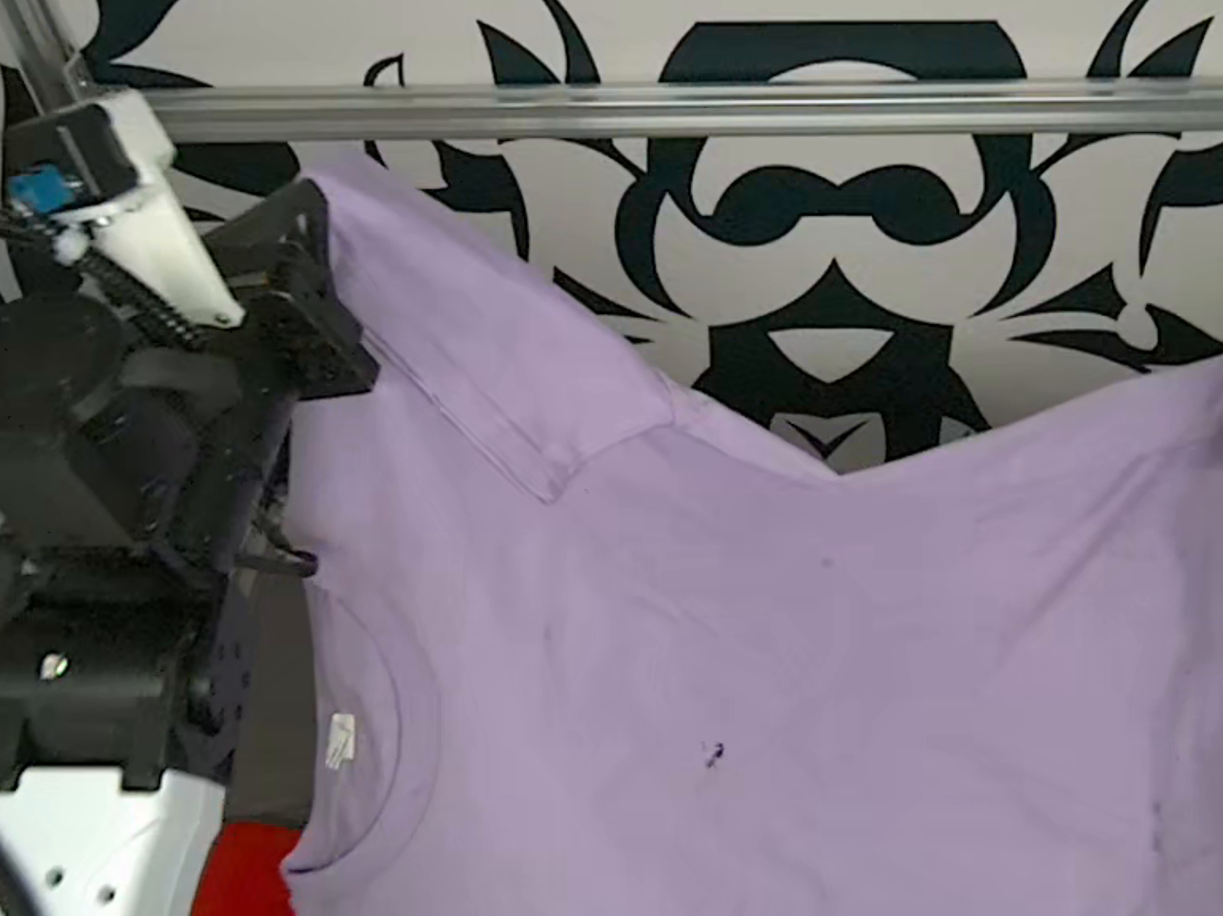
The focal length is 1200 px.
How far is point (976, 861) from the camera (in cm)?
95.8
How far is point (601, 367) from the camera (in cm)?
64.6
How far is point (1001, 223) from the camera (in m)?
1.055
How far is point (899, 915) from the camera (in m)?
0.946
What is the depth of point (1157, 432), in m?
0.714
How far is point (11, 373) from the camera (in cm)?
39.5
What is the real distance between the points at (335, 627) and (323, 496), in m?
0.068
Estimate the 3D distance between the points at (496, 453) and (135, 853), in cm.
28.8
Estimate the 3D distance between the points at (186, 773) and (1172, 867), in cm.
52.8
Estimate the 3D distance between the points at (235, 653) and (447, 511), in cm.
16.2
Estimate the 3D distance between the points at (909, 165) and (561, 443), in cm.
52.3
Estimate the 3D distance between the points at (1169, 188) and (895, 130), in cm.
25.0
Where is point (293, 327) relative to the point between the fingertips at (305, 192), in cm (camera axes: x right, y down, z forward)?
2.2, 8.0, -6.9
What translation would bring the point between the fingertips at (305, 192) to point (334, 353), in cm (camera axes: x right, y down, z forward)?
3.5, 8.8, -5.9
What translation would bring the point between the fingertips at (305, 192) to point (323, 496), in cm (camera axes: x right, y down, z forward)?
-0.8, 13.9, 4.3
